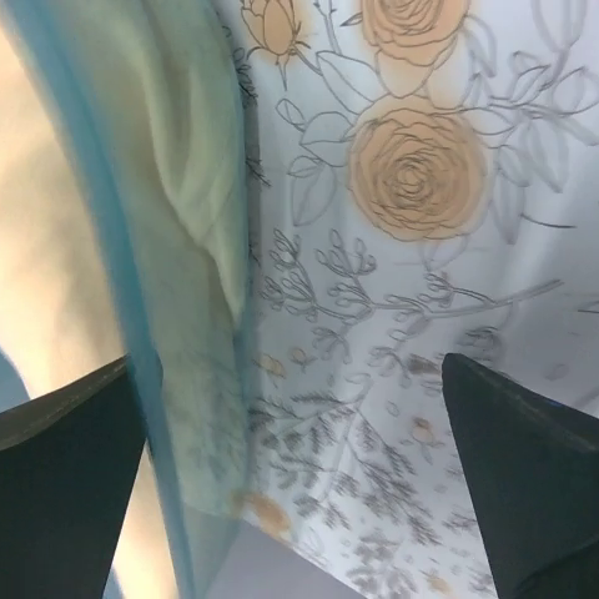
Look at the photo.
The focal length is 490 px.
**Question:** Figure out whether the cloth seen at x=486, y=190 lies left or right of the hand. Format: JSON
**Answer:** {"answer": "right"}

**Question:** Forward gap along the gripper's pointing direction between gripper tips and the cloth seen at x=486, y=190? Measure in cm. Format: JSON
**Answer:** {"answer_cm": 1.9}

